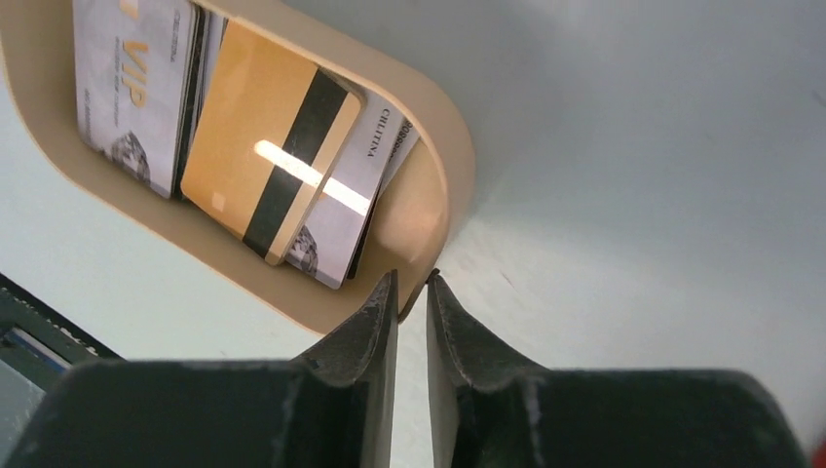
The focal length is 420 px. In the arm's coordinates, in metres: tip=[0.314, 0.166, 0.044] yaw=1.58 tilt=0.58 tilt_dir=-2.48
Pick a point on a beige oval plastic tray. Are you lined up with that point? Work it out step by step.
Beige oval plastic tray: pixel (426, 200)
Where the gripper would land: (434, 252)
Gap right in the picture ≈ -0.004 m
Gap up in the picture ≈ 0.021 m
Picture right, in the arm's axes = (cos(yaw), sin(yaw)) = (cos(1.58), sin(1.58)) = (-0.009, 1.000)
Picture up, in the arm's axes = (-sin(yaw), cos(yaw)) = (-1.000, -0.009)
Move = gap right · picture right + gap up · picture up = -0.004 · (-0.009, 1.000) + 0.021 · (-1.000, -0.009) = (-0.021, -0.004) m
Target = tip + move = (0.314, 0.166) + (-0.021, -0.004) = (0.293, 0.162) m
Length of the move = √((-0.021)² + (-0.004)²) = 0.021 m
Lined up (within 0.02 m)? 0.021 ≥ 0.02, so no
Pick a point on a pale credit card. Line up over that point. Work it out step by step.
Pale credit card: pixel (132, 33)
Where the gripper would land: (434, 252)
Gap right in the picture ≈ -0.110 m
Gap up in the picture ≈ 0.080 m
Picture right, in the arm's axes = (cos(yaw), sin(yaw)) = (cos(1.58), sin(1.58)) = (-0.009, 1.000)
Picture up, in the arm's axes = (-sin(yaw), cos(yaw)) = (-1.000, -0.009)
Move = gap right · picture right + gap up · picture up = -0.110 · (-0.009, 1.000) + 0.080 · (-1.000, -0.009) = (-0.079, -0.111) m
Target = tip + move = (0.314, 0.166) + (-0.079, -0.111) = (0.235, 0.055) m
Length of the move = √((-0.079)² + (-0.111)²) = 0.136 m
Lined up before the move (within 0.02 m)? 0.136 ≥ 0.02, so no
